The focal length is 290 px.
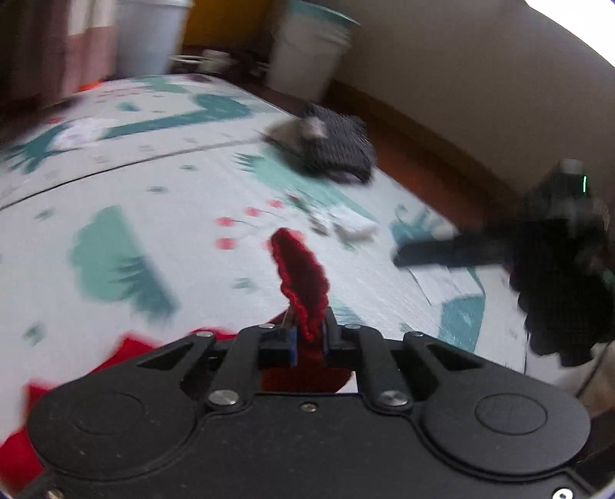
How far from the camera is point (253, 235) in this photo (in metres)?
0.40

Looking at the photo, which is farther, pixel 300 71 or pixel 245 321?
pixel 300 71

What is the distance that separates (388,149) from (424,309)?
73.0cm

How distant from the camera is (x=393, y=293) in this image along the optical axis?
40.9 cm

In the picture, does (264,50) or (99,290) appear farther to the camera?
(264,50)

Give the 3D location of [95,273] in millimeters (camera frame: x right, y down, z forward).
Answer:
(-245, 29, 258)

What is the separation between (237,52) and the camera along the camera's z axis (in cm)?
119.5

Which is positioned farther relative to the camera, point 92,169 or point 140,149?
point 140,149

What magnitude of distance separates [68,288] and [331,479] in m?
0.33

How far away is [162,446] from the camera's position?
0.132 ft

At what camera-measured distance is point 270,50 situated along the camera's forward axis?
1.32 m

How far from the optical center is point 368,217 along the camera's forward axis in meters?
0.55

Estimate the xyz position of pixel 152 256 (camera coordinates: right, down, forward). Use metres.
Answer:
(-0.191, 0.009, 0.309)

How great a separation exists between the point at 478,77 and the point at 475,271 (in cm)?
102.8

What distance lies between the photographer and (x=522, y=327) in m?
0.46

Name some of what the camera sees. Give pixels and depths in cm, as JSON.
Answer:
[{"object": "mat", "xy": [153, 184], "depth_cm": 40.2}]

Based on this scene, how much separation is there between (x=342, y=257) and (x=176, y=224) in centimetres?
24.6

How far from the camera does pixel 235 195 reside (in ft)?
1.49
